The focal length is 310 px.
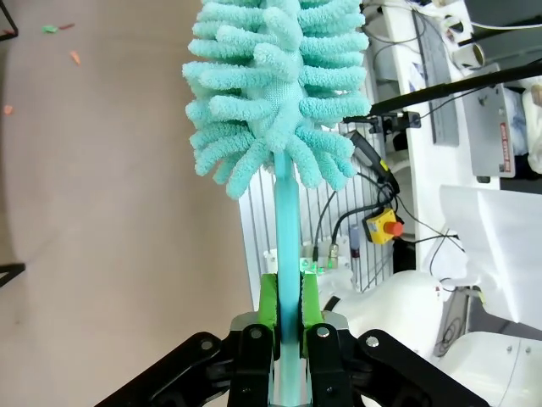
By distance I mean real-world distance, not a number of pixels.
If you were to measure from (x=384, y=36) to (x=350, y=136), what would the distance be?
35.1 cm

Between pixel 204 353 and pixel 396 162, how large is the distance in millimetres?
866

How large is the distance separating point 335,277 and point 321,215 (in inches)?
6.73

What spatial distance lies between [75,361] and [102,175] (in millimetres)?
324

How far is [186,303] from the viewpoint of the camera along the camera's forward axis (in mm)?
496

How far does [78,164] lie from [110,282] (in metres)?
0.19

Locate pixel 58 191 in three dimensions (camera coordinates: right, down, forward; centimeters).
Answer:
(-33.2, -2.6, 39.7)

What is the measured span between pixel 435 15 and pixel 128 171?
1.07 metres

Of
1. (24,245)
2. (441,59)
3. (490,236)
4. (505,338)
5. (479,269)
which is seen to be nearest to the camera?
(505,338)

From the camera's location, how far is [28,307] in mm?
373

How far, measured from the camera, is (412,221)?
0.84 meters

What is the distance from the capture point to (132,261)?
0.46 m

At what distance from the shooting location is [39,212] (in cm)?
38.4

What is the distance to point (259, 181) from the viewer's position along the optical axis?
2.287ft

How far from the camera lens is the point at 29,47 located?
348 millimetres

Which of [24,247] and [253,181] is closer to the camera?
[24,247]

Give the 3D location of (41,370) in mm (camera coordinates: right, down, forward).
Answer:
(-407, 285, 376)

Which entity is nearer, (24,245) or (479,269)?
(24,245)

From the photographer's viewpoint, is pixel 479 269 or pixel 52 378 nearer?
pixel 52 378

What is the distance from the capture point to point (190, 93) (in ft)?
1.58

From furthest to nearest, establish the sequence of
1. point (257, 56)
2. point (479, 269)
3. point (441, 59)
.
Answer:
1. point (441, 59)
2. point (479, 269)
3. point (257, 56)

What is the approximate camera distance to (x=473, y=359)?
0.33m

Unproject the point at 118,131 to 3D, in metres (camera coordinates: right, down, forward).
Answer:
(-0.243, -0.122, 0.435)
